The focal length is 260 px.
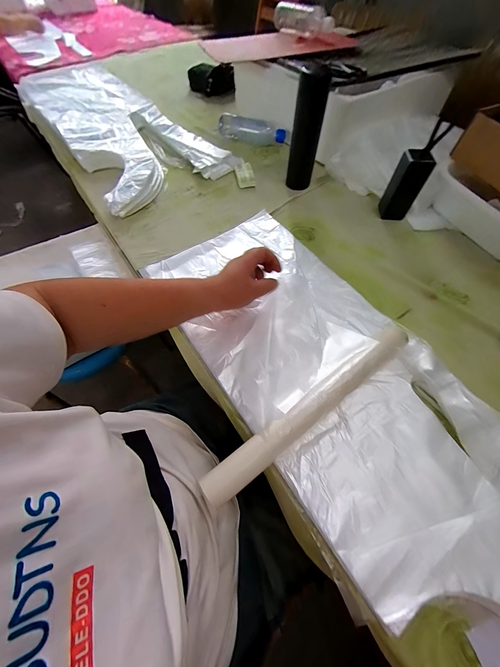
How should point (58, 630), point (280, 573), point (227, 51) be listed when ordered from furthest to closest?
point (227, 51)
point (280, 573)
point (58, 630)

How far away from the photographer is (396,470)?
33.5 centimetres

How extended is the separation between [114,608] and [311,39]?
4.284ft

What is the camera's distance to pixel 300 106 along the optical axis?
0.54 meters

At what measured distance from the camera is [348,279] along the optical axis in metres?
0.53

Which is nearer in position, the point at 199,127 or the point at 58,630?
the point at 58,630

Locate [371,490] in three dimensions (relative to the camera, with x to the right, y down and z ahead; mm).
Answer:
(153, 198, 324)

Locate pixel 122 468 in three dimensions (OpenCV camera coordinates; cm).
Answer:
(-11.5, 12.1, 23.0)

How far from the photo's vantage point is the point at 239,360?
1.352 ft

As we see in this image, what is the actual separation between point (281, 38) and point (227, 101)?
0.807 ft

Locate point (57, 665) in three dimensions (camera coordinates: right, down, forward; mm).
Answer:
(-110, 189, 146)

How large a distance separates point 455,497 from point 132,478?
381 millimetres

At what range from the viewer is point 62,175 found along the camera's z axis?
6.381 ft

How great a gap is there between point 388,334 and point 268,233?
32.6cm

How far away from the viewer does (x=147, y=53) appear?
1.29 meters

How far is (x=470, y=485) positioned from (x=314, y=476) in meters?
0.20

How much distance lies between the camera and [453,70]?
0.70 m

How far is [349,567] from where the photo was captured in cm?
28.5

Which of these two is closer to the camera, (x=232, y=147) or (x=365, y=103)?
(x=365, y=103)

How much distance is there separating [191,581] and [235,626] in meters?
0.15

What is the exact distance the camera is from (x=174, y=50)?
4.047 feet

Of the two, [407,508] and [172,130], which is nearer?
[407,508]

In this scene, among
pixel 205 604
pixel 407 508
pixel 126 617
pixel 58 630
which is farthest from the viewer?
pixel 407 508
